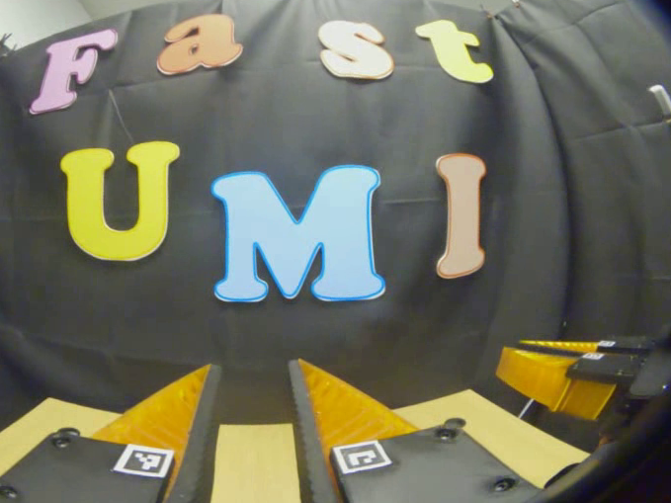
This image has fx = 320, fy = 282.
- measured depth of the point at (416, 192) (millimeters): 803
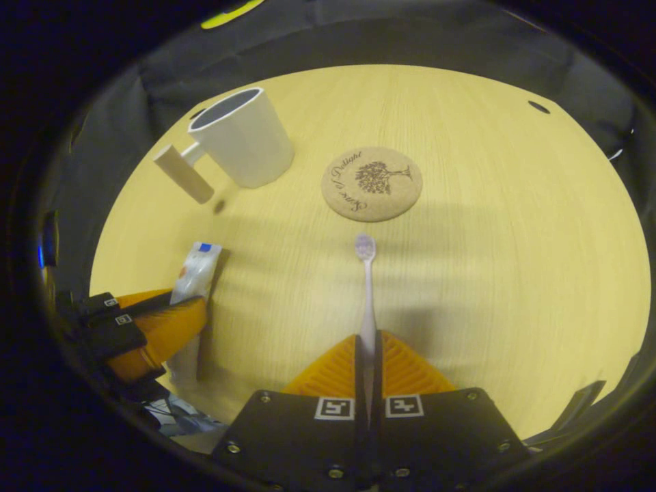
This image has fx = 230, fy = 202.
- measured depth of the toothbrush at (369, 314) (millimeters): 148
